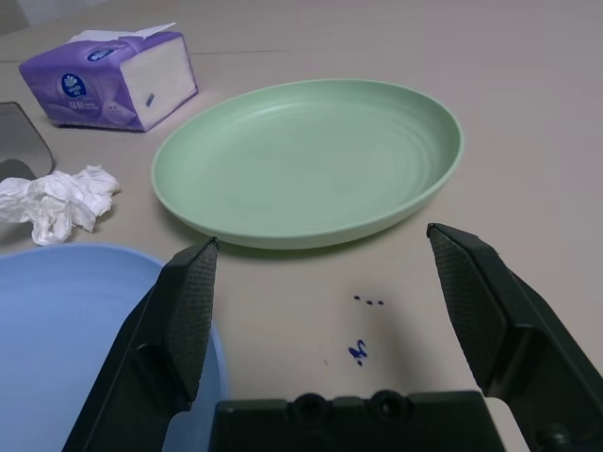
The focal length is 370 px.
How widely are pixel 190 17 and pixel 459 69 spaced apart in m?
0.513

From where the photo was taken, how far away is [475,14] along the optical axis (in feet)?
1.624

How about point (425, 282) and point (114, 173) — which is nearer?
point (425, 282)

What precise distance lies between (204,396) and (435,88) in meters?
0.309

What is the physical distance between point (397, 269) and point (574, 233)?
93mm

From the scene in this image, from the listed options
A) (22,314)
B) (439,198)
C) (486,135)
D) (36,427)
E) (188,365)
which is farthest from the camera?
(486,135)

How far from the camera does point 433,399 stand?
0.060 metres

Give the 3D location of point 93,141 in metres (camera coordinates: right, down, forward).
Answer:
(-0.185, -0.076, 0.333)

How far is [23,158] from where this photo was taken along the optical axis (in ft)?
0.909

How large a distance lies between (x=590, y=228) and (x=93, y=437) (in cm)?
22.2

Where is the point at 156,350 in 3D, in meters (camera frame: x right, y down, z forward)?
(-0.031, 0.027, 0.081)

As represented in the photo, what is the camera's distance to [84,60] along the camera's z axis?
12.59 inches

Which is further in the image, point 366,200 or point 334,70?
point 334,70

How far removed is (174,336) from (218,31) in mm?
588

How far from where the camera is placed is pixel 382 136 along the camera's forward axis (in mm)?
260

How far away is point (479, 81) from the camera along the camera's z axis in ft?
1.089

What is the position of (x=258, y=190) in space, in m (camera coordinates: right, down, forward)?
(-0.024, -0.022, 0.233)

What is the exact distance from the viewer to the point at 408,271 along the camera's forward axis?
0.176 meters

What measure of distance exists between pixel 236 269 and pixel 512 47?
392 mm

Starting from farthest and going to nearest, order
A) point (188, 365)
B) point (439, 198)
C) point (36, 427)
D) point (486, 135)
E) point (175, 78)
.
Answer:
1. point (175, 78)
2. point (486, 135)
3. point (439, 198)
4. point (36, 427)
5. point (188, 365)

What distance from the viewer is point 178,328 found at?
0.089 m

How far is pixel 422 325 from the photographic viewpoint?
15.4 centimetres

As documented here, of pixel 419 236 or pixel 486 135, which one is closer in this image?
pixel 419 236
